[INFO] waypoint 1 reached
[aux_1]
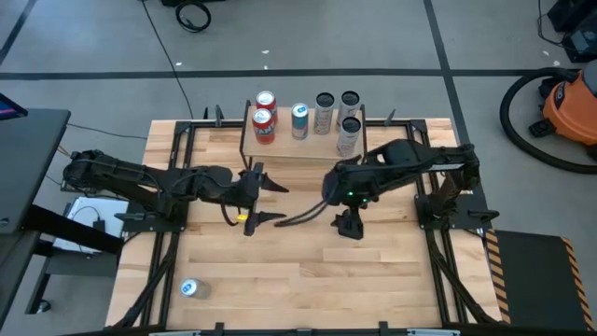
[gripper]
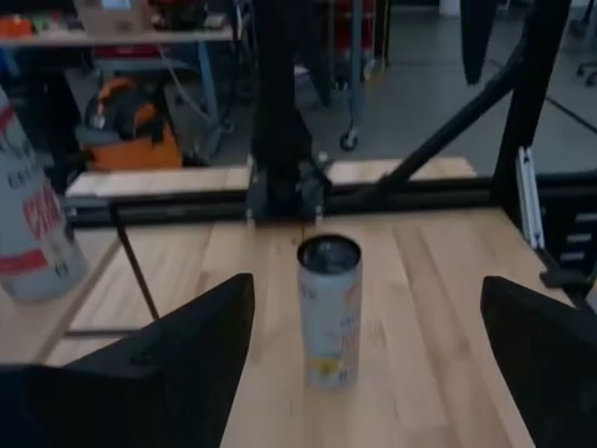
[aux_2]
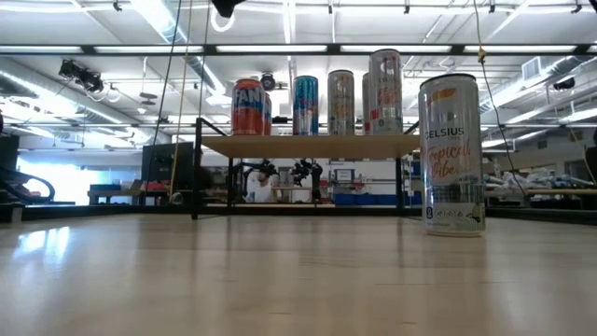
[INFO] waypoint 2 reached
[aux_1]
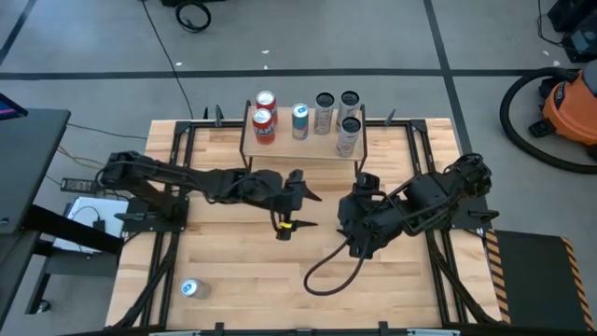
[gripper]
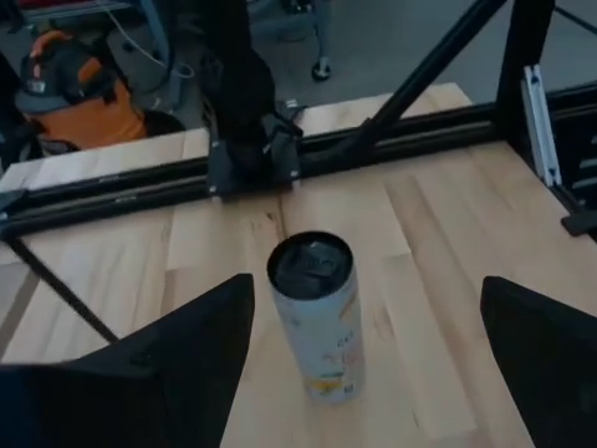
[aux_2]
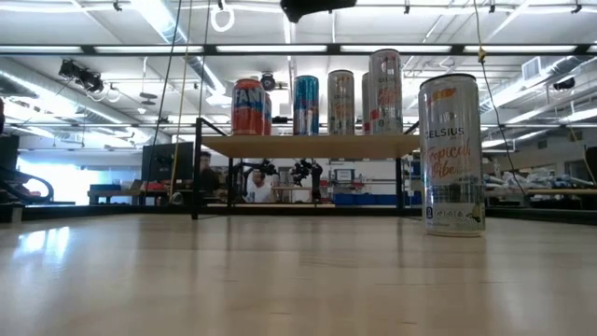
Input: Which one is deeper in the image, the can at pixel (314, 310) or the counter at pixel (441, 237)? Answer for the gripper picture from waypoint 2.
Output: the counter
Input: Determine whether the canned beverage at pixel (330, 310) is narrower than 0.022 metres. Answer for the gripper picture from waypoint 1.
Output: no
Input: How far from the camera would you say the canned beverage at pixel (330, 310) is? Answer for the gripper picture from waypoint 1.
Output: 0.336 metres
